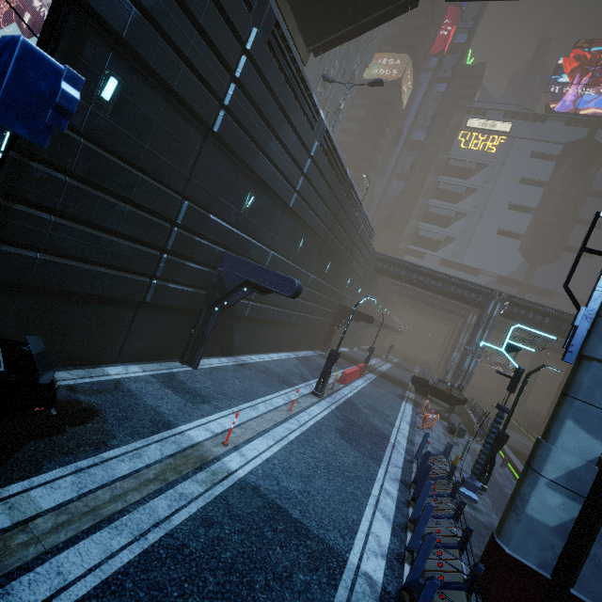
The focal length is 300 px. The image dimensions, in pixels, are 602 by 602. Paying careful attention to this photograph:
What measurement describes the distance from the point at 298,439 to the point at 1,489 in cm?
729

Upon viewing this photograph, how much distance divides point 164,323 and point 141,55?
7.89 meters

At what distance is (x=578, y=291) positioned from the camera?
195 feet

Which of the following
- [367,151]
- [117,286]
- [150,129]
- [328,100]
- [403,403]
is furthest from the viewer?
[367,151]

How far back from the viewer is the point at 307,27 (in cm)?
1595

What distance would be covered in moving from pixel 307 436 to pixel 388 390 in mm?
14799

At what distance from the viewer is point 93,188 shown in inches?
298

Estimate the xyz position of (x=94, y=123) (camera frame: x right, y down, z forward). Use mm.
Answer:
(-4852, -4167, 7074)

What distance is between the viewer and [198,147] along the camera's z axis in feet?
31.7

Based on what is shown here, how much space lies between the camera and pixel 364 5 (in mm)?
15234

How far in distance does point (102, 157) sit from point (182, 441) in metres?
7.24

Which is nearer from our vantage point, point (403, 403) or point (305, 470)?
point (305, 470)

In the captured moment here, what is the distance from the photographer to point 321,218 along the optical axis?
61.6 feet

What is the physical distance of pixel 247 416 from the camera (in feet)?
33.8

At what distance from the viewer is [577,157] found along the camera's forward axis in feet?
226

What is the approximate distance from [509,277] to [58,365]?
7544 cm

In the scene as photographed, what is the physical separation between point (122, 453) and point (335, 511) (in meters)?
5.08

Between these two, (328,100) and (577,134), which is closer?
(328,100)

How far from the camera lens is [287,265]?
1723cm

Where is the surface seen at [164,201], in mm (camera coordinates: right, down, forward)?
(-4145, -3006, 9117)

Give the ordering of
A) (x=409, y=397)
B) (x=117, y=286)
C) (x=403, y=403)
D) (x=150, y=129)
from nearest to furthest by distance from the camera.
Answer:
(x=150, y=129) < (x=117, y=286) < (x=403, y=403) < (x=409, y=397)

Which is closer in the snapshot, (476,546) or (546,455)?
(546,455)

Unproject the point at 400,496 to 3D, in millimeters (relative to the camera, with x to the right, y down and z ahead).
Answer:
(3039, 5978, 9219)
